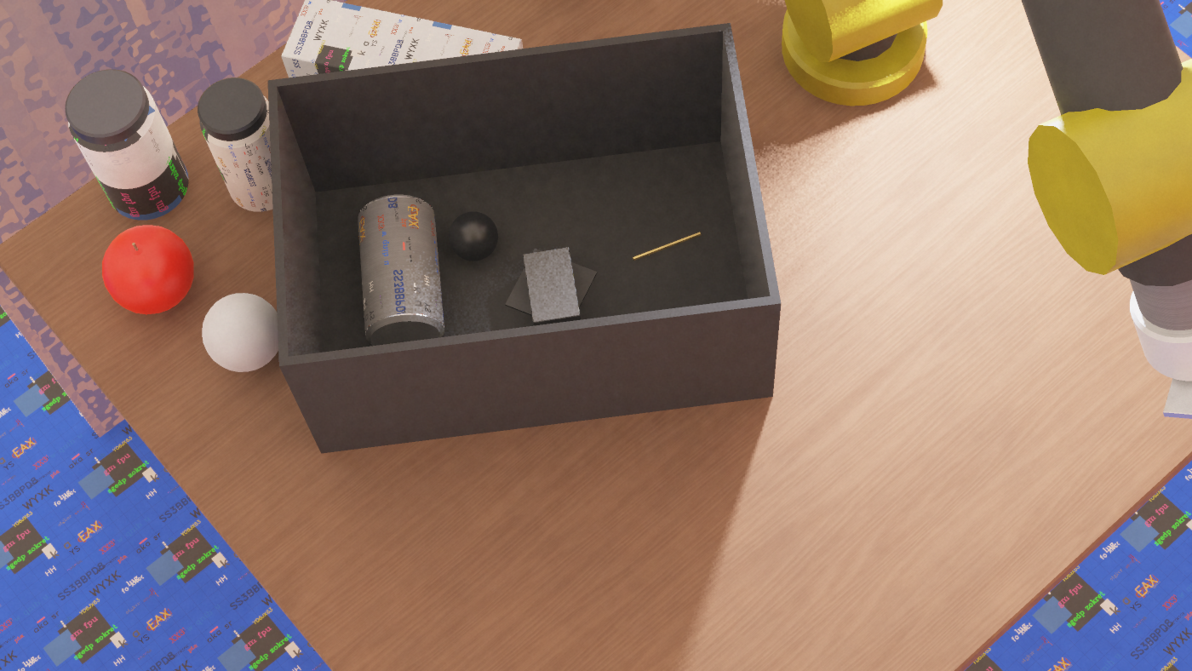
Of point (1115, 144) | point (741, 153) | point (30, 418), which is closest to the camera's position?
point (1115, 144)

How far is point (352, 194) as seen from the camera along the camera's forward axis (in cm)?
163.0

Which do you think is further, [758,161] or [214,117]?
[758,161]

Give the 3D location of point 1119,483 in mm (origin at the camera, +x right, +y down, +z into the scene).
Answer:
(423, 119, 1476)

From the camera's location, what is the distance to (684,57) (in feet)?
4.963

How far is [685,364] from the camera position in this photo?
145.0cm

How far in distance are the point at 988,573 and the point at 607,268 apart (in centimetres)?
41.2

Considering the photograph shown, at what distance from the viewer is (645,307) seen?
156.5 cm

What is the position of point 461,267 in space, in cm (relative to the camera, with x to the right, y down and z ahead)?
(-11.7, -5.9, 159.1)

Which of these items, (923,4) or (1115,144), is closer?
(1115,144)

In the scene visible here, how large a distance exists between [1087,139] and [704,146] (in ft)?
1.963

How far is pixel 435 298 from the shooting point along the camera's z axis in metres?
1.524

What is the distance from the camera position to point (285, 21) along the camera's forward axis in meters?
2.154

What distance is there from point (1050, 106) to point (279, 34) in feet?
3.132

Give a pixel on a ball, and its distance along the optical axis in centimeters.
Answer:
[241,332], 150.7 centimeters

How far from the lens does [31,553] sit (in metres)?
2.443

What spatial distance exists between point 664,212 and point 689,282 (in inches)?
2.87

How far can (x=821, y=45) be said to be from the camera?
1.586 metres
